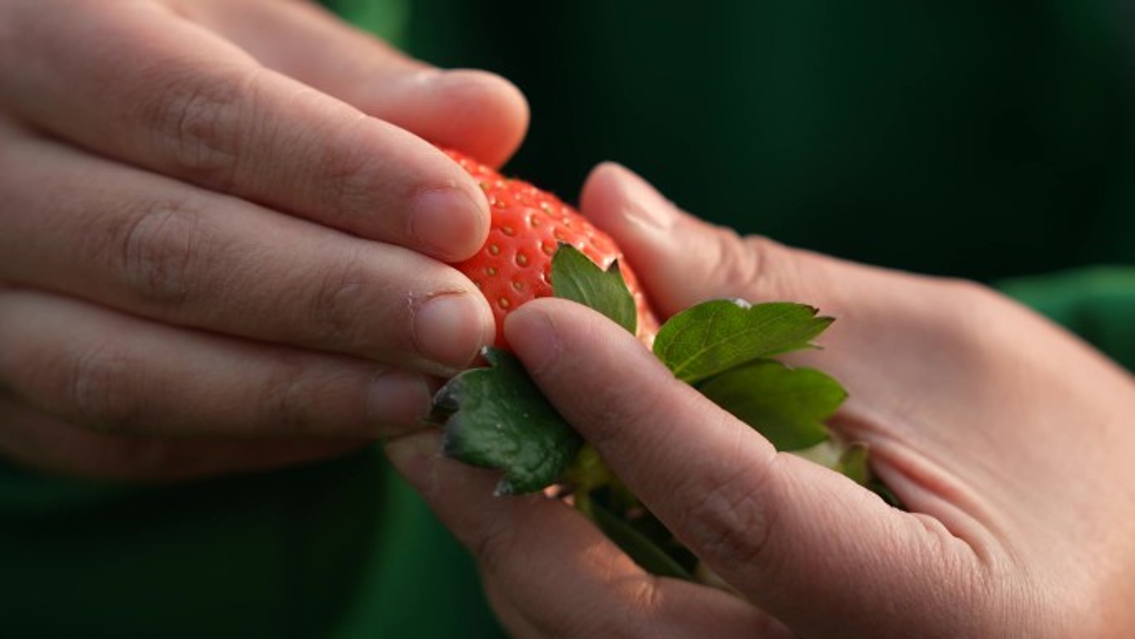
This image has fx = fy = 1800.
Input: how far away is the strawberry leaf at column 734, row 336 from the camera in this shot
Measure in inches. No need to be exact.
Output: 9
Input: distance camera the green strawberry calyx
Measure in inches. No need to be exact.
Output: 9
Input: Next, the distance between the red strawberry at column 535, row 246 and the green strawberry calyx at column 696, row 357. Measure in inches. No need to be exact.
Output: 1
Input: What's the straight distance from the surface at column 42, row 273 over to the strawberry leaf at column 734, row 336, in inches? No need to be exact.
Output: 4
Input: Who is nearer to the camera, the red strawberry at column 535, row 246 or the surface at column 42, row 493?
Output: red strawberry at column 535, row 246
